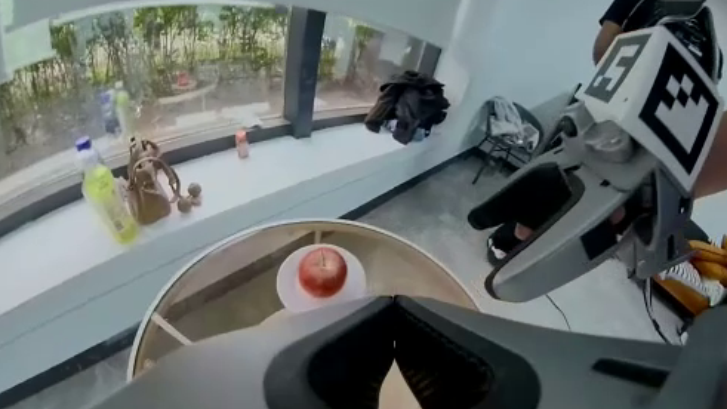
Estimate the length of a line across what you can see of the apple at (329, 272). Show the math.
Physical size ≈ 8.2 cm
Endpoints: (298, 272), (347, 272)
Size in pixels = 347 - 298 = 49 px
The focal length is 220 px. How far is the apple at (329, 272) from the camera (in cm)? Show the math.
Depth = focal length · physical size / size in pixels = 220 · 8.2 / 49 = 36.8 cm
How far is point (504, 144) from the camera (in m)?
1.909
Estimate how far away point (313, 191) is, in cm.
82.6
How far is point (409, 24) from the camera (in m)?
0.990
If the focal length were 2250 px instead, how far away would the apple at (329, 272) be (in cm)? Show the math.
Depth = focal length · physical size / size in pixels = 2250 · 8.2 / 49 = 376.5 cm
